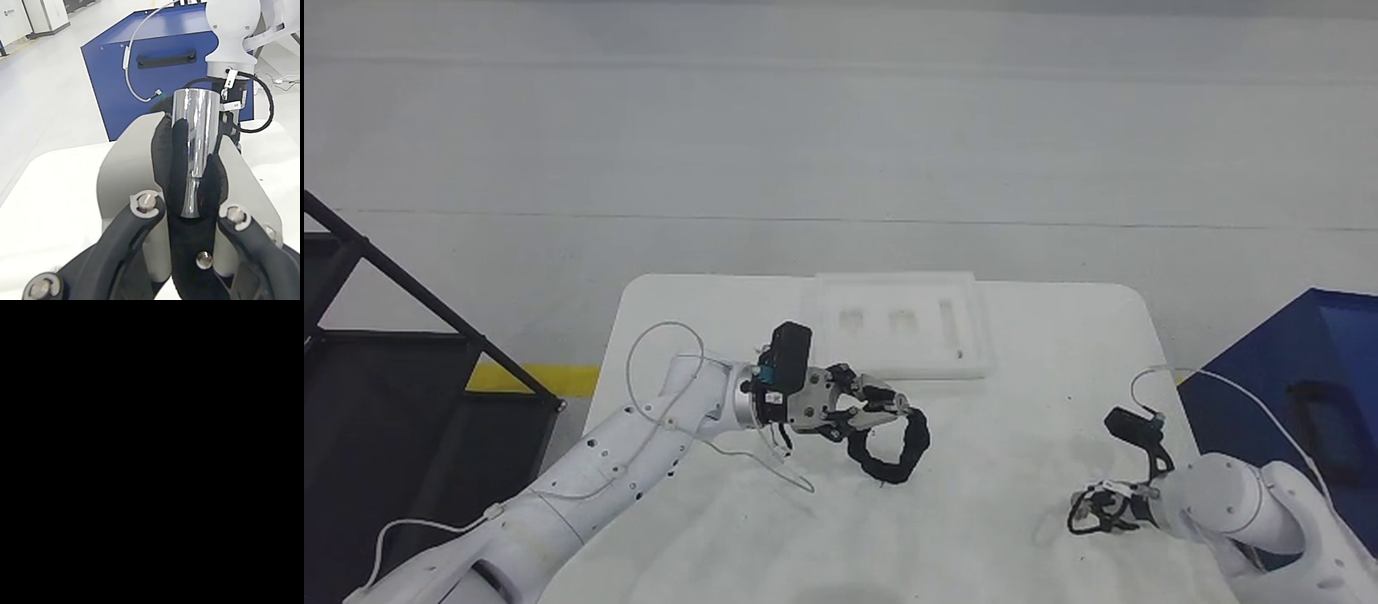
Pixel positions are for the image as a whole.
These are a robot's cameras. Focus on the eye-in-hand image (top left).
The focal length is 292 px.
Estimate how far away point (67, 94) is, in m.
2.81
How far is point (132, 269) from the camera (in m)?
0.08
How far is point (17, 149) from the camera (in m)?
2.01
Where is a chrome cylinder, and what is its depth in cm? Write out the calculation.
Position in the image: (197, 132)
Endpoints: (188, 218), (197, 88)
Size in pixels = sqrt((197 - 188)**2 + (218 - 88)**2) = 130 px
Physical size ~ 5.5 cm
Distance = focal length * physical size / size in pixels = 292 * 5.5 / 130 = 12.4 cm
